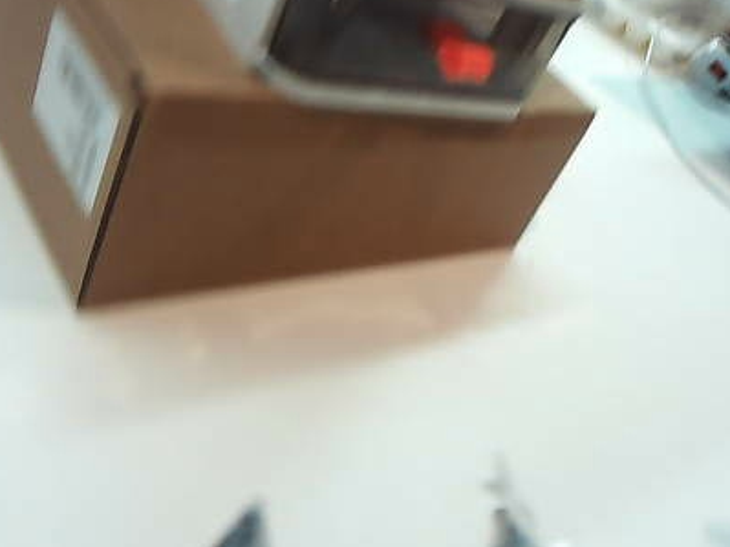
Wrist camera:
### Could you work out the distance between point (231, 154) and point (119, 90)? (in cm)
About 4.3 cm, straight-line.

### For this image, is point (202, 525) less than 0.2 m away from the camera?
nope

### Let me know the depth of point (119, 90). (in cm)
26.2 cm, roughly.

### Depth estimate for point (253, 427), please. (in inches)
Depth: 11.6 in.

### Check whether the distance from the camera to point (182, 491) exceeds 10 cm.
yep

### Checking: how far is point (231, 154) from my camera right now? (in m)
Maybe 0.289 m.

